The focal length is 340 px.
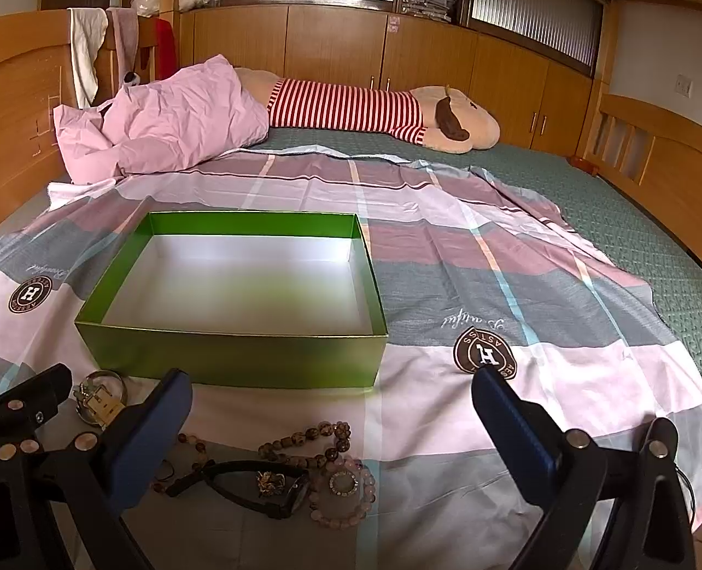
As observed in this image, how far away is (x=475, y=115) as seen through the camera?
3.244 feet

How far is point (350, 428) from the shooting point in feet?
0.860

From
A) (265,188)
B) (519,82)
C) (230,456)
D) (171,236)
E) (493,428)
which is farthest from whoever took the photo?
(519,82)

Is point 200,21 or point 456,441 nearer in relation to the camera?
point 456,441

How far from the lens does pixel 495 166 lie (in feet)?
3.060

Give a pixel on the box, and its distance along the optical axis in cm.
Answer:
[240, 354], 25.0 cm

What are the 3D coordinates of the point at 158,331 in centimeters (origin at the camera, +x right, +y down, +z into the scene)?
(-14.7, 3.7, 22.7)

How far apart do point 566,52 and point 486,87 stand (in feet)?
1.804

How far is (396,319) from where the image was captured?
371 millimetres

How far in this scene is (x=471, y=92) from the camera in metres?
1.156

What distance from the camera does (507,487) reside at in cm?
22.0

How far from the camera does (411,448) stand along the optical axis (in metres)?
0.252

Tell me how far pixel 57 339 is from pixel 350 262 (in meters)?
0.380

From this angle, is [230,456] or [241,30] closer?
[230,456]

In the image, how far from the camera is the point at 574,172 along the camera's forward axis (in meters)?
1.126

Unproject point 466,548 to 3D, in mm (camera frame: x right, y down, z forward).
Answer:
(88, 195, 181)

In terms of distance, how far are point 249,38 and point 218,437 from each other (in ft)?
4.321

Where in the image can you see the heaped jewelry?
(294, 470)

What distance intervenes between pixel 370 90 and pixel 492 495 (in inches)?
45.73
